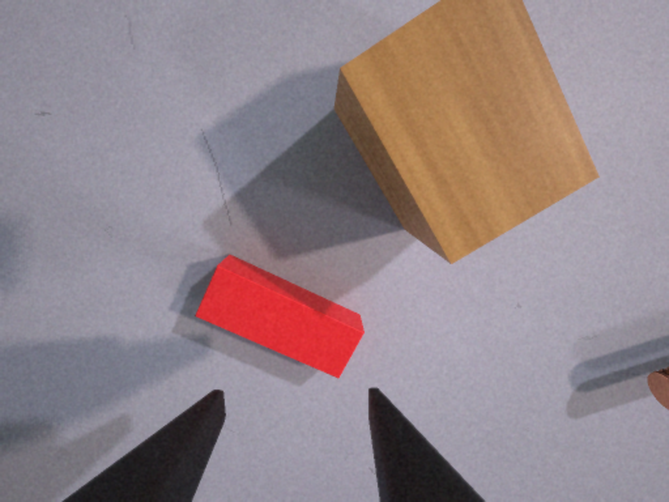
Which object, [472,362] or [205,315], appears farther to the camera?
[472,362]

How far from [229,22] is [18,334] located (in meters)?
0.147

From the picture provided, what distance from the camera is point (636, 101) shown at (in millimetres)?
131

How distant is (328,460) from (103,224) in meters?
0.139

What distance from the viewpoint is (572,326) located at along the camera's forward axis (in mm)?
151

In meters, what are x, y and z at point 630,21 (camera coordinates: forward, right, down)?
(0.125, 0.104, -0.081)

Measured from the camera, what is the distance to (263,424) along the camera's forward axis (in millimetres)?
157

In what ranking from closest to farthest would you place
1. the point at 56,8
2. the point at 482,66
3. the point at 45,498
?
the point at 482,66
the point at 56,8
the point at 45,498

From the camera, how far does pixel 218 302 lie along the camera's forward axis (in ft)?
0.412

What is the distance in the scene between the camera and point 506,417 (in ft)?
0.524

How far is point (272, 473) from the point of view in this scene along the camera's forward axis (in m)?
0.163

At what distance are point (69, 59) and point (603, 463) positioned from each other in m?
0.278

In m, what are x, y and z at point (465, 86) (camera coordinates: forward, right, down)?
(0.079, 0.029, -0.037)

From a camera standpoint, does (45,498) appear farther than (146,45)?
Yes

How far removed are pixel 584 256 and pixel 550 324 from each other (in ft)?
0.103

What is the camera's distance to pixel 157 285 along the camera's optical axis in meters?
0.142

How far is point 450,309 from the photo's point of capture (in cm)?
14.7
